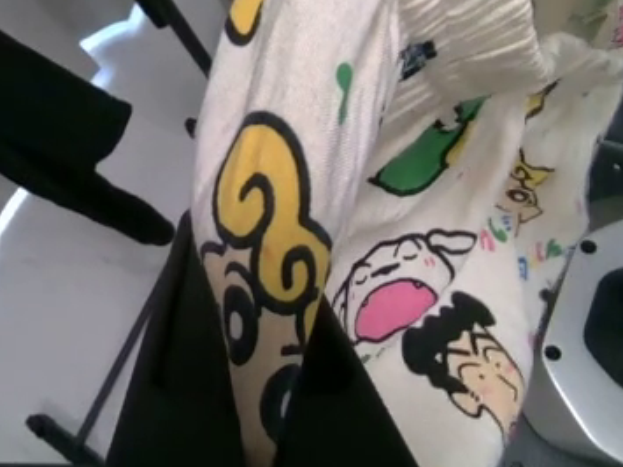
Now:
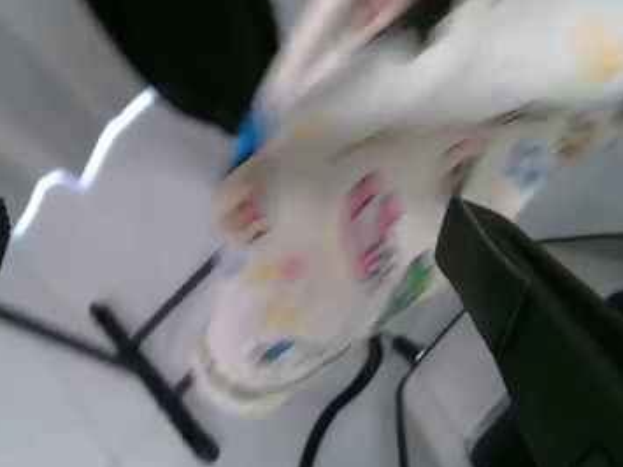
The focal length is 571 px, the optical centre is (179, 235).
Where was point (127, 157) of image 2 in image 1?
[19, 258]
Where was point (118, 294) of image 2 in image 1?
[50, 400]
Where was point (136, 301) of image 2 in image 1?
[68, 402]
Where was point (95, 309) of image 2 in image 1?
[33, 426]
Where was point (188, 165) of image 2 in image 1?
[80, 250]
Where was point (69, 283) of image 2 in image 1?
out of view
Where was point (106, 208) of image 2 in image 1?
[13, 313]
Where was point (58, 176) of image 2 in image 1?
out of view
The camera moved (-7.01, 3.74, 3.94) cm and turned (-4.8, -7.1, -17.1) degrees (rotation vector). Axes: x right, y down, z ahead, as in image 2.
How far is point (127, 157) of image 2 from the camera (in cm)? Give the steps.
Same point in image 1: (19, 258)
Lens distortion: small
With the camera's turn undone = (19, 258) rotated by (4.8, 7.1, 17.1) degrees = (99, 174)
Parallax in x = 99 - 127 = -28 px
Pixels from centre = 99 - 179 = -80 px
Depth = (focal length * move right - pixels from centre * move ahead) / parallax = (571 * (-7.01) - (-80) * 3.94) / (-28) = (-4002.71 - (-315.2)) / (-28) = -3687.51 / (-28) = 131.7 cm
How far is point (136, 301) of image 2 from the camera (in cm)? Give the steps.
Same point in image 1: (68, 402)
Lens distortion: small
With the camera's turn undone = (68, 402) rotated by (4.8, 7.1, 17.1) degrees = (105, 321)
Parallax in x = 105 - 136 = -31 px
Pixels from centre = 105 - 179 = -74 px
Depth = (focal length * move right - pixels from centre * move ahead) / parallax = (571 * (-7.01) - (-74) * 3.94) / (-31) = (-4002.71 - (-291.56)) / (-31) = -3711.15 / (-31) = 119.7 cm
